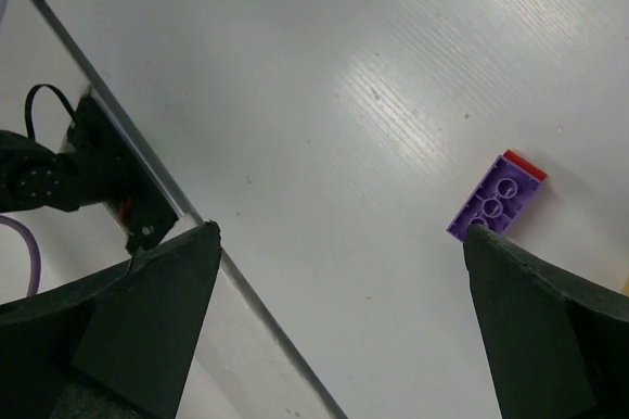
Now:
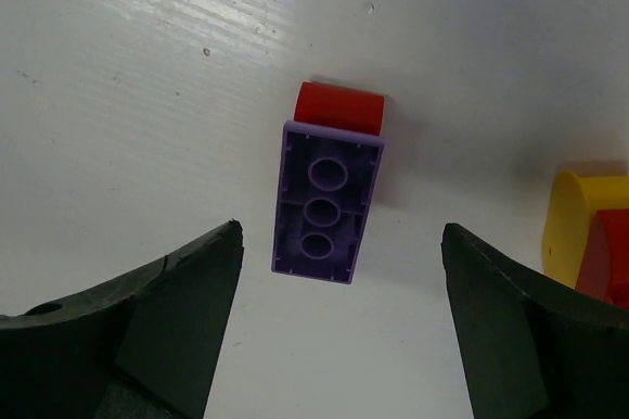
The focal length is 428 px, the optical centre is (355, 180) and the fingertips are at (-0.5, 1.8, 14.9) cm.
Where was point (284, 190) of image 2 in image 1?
[480, 187]
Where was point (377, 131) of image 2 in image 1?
[542, 180]
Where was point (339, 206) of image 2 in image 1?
[503, 208]
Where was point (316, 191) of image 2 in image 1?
[495, 195]
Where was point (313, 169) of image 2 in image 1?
[500, 183]
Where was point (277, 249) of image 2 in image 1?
[457, 218]
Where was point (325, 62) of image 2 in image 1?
[523, 145]
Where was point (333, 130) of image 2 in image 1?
[520, 167]
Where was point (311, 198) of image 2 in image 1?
[490, 197]
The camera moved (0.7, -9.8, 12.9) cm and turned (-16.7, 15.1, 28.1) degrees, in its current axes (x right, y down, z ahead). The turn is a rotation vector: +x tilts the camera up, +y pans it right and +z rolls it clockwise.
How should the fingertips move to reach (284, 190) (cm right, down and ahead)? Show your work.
Same point in image 1: (480, 187)
Lens distortion: small
Without the rotation = (480, 187) rotated by (16.7, -15.1, -28.1) degrees = (329, 31)
Shift in y = 31 - 190 = -159 px
Pixels from centre = 31 - 180 = -149 px
Depth = (focal length * move down - pixels from centre * move ahead) / shift = (428 * (-9.8) - (-149) * 12.9) / (-159) = (-4194.4 - (-1922.1)) / (-159) = -2272.3 / (-159) = 14.3 cm
Right of the camera = (x - centre x) * depth / focal length = (284 - 355) * 14.3 / 428 = -2.4 cm
Down from the camera = (y - centre y) * depth / focal length = (190 - 180) * 14.3 / 428 = 0.3 cm
Offset = (right, down, depth) - fingertips = (-2.4, 0.3, 14.3) - (-0.5, 1.8, 14.9) = (-1.9, -1.5, -0.6) cm
Between the fingers? maybe
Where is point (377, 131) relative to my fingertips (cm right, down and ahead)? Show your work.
Same point in image 1: (542, 180)
Lens distortion: small
Without the rotation = (542, 180) rotated by (16.7, -15.1, -28.1) degrees = (379, -2)
Shift in y = -2 - 131 = -133 px
Pixels from centre = -2 - 180 = -182 px
Depth = (focal length * move down - pixels from centre * move ahead) / shift = (428 * (-9.8) - (-182) * 12.9) / (-133) = (-4194.4 - (-2347.8)) / (-133) = -1846.6 / (-133) = 13.9 cm
Right of the camera = (x - centre x) * depth / focal length = (377 - 355) * 13.9 / 428 = 0.7 cm
Down from the camera = (y - centre y) * depth / focal length = (131 - 180) * 13.9 / 428 = -1.6 cm
Offset = (right, down, depth) - fingertips = (0.7, -1.6, 13.9) - (-0.5, 1.8, 14.9) = (1.2, -3.4, -1.0) cm
Between the fingers? no
